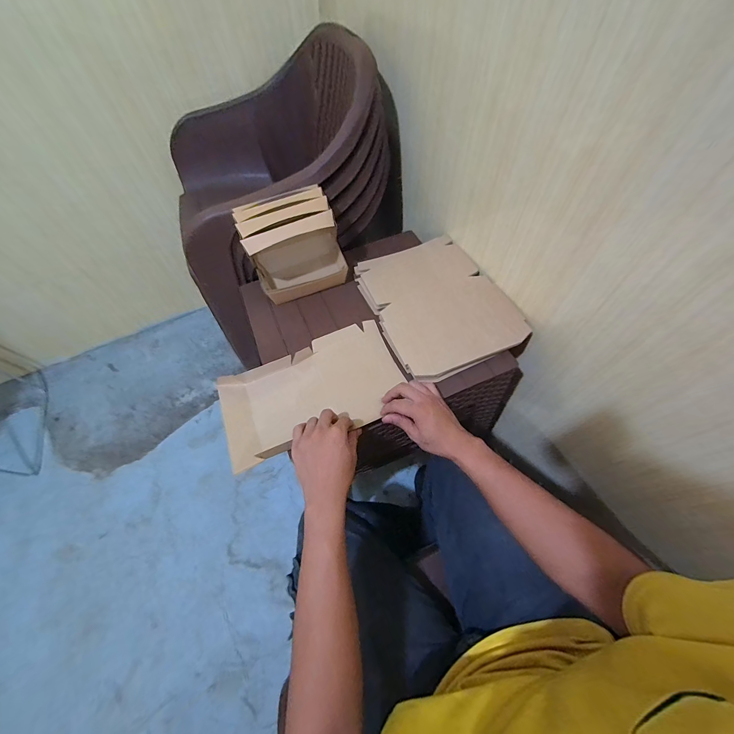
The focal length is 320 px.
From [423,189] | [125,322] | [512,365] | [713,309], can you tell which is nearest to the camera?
[713,309]

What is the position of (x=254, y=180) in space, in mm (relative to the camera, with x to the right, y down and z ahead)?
(-367, -608, 1044)

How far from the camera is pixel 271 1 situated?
34.65 inches

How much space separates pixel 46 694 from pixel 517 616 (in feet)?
3.987

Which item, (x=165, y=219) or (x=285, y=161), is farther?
(x=165, y=219)

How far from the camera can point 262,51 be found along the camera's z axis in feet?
3.078

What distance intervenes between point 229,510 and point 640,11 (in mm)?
1294

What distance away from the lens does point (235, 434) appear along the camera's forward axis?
0.532 meters

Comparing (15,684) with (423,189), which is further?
(15,684)

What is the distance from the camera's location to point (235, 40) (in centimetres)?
90.3

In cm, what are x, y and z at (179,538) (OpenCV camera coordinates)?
(-58.2, 53.3, 99.3)

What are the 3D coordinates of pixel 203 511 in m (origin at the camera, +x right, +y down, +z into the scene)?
(-0.523, 0.461, 1.021)

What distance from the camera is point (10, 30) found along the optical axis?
75.7 cm

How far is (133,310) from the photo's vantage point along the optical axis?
1.362 metres

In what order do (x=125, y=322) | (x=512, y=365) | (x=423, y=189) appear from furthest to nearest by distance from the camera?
1. (x=125, y=322)
2. (x=423, y=189)
3. (x=512, y=365)

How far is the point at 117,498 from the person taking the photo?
1.067m

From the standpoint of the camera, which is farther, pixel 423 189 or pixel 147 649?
pixel 147 649

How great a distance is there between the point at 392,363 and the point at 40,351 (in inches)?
63.03

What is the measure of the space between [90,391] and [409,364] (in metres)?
1.386

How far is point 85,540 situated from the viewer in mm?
1010

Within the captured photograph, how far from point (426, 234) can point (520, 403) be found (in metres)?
0.484

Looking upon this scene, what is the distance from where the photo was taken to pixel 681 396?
420 millimetres

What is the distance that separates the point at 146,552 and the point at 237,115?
4.373ft
